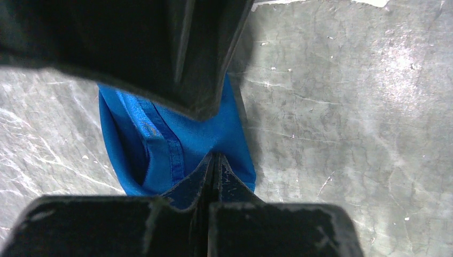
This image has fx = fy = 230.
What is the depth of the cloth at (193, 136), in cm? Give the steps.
True size ≈ 9.4 cm
Edge pixels: (105, 142), (243, 133)
Size in the image = √((243 - 105)² + (142 - 133)²) = 138 px
Distance from the camera = focal length × true size / size in the image = 230 × 9.4 / 138 = 15.7 cm
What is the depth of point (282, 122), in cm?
13.7
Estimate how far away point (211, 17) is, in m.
0.081
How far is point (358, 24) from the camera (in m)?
0.107
